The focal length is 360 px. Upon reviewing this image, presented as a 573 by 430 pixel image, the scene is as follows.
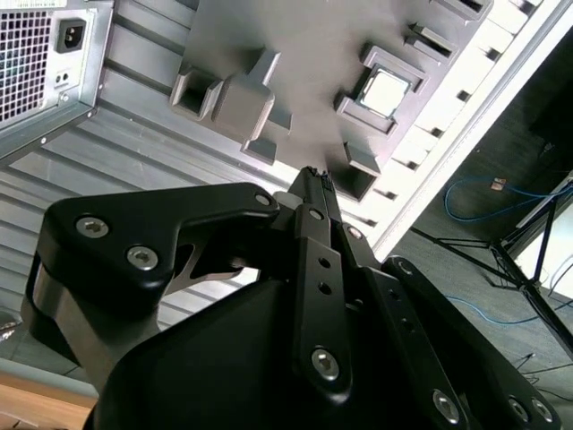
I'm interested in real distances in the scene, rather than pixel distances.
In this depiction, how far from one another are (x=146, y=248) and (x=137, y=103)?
31.3 centimetres

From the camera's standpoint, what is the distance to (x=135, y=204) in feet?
0.282

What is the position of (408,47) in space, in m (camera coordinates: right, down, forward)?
(0.106, -0.143, 0.304)

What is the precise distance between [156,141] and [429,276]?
4.750 feet

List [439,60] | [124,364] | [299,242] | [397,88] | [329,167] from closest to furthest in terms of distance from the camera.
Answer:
[124,364] → [299,242] → [439,60] → [397,88] → [329,167]

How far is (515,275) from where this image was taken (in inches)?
46.18

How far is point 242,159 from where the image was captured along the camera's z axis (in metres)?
0.371

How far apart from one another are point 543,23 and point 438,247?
126.6 cm

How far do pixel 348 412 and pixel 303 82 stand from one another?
0.301 metres

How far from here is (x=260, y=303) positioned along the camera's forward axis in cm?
8.0

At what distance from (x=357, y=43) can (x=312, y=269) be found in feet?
0.897

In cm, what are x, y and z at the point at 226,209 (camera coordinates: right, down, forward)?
(-1.7, -0.1, 10.1)

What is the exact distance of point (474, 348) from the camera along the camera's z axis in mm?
90

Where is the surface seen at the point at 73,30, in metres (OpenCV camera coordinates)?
(-0.170, -0.146, 0.280)

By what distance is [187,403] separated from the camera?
0.177 ft

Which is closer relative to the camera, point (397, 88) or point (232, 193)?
point (232, 193)

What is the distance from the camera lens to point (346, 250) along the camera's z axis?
117mm

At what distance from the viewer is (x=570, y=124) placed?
1157mm

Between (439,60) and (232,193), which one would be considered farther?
(439,60)

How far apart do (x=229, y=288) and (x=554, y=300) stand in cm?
163.7

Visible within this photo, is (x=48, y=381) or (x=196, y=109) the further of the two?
(x=48, y=381)

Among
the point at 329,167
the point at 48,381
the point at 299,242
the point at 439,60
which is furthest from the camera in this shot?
the point at 48,381

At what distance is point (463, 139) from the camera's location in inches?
13.86
